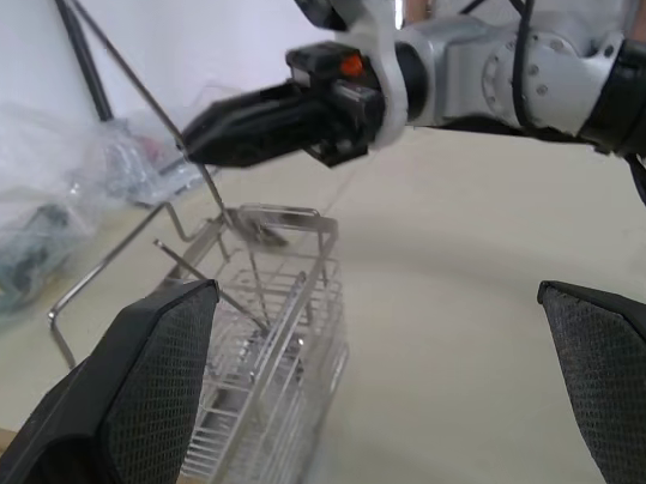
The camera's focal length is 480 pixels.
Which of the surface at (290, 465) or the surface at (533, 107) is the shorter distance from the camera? surface at (533, 107)
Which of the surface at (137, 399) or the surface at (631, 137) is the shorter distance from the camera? surface at (137, 399)
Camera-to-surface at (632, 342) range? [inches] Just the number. 2.7
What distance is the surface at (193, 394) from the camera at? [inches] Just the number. 3.3
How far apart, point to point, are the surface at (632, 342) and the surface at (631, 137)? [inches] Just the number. 8.9
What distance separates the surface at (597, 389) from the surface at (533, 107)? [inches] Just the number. 8.6
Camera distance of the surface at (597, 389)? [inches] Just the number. 3.1
